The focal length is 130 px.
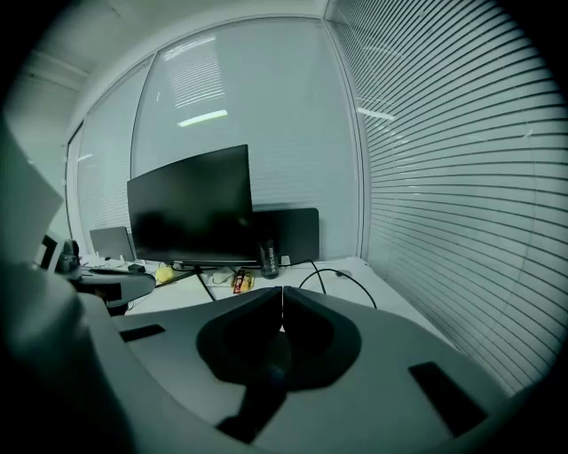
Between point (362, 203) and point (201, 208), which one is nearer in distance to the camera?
point (201, 208)

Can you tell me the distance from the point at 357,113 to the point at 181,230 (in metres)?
0.889

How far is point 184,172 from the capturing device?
1.147 feet

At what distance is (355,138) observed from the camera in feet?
1.693

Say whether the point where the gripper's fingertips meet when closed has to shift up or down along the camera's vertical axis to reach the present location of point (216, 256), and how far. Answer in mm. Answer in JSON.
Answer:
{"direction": "down", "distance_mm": 48}

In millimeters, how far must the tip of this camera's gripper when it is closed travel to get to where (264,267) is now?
397

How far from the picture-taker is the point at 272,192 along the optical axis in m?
0.565

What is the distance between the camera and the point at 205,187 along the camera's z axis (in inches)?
14.08

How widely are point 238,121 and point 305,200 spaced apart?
471mm

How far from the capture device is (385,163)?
1.368 feet

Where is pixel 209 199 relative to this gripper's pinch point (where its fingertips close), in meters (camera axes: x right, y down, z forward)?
(-0.216, -0.130, 0.257)

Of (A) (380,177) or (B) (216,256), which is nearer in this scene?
(B) (216,256)

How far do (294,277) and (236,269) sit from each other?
0.252 m

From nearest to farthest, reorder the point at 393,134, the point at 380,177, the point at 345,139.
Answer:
the point at 393,134, the point at 380,177, the point at 345,139

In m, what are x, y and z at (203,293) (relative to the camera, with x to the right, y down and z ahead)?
(-0.283, 0.241, 0.395)

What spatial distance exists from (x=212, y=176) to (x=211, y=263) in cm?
27.5

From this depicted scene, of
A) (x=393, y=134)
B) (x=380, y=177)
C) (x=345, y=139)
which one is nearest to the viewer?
(x=393, y=134)

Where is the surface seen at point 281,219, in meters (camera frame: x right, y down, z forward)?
(-0.013, -0.022, 0.522)

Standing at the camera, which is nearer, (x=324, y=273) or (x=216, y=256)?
(x=216, y=256)

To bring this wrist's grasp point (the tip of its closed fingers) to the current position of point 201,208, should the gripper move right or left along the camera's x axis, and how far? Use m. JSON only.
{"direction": "left", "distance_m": 0.247}

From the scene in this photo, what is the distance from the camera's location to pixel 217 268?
55.0 centimetres

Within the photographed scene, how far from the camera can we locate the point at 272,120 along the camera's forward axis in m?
0.499

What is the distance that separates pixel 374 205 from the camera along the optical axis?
0.523 meters

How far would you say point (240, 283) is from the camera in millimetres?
446

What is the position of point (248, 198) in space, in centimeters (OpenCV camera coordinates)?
(-10.1, -7.5, 36.3)

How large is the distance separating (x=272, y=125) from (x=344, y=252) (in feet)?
2.244

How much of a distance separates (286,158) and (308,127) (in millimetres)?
179
